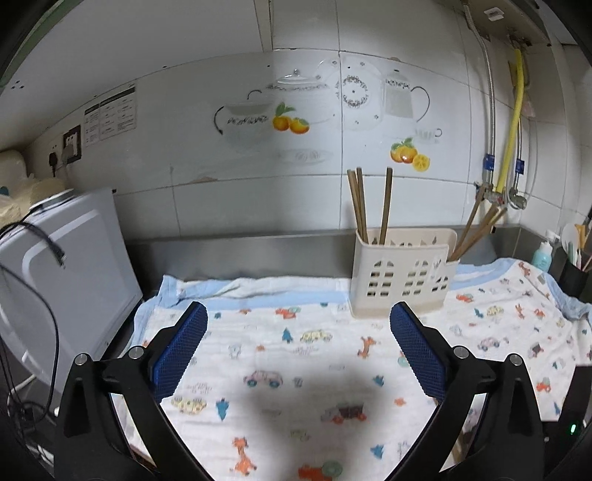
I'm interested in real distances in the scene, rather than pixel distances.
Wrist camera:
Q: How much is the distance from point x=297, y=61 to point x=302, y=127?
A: About 13 cm
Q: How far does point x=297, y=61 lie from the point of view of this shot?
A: About 32 cm
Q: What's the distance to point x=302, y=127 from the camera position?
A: About 37 cm
